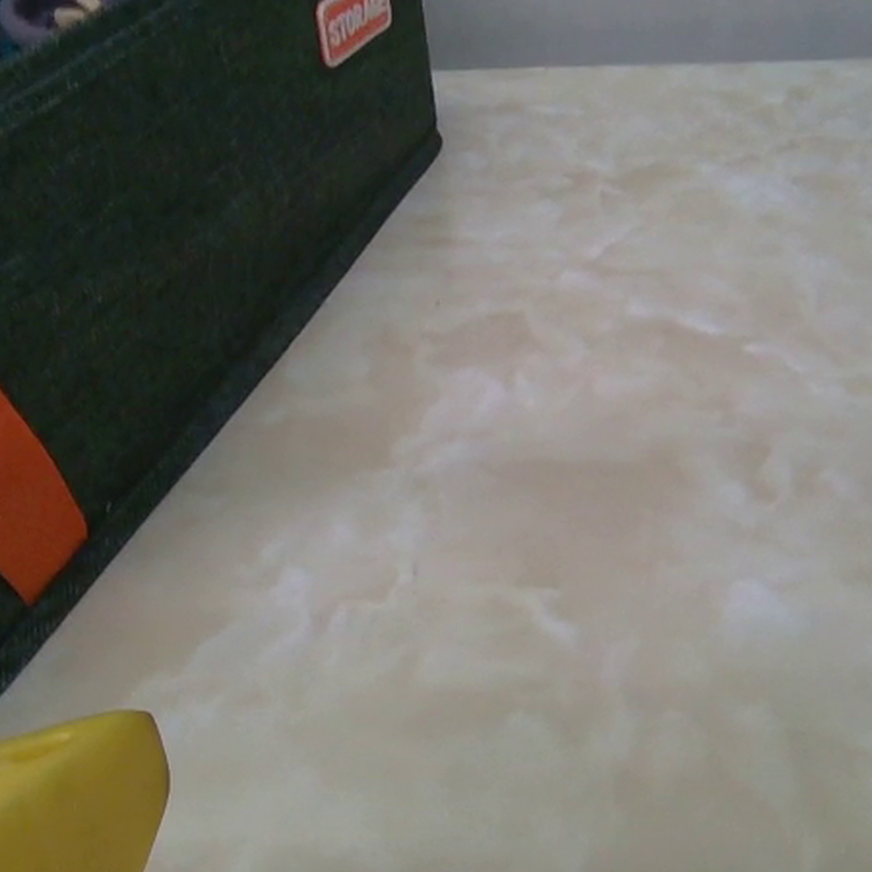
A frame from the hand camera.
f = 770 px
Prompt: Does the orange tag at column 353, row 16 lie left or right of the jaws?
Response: left

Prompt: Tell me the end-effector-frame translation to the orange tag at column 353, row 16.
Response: left 6.1 cm, up 9.7 cm, forward 22.4 cm

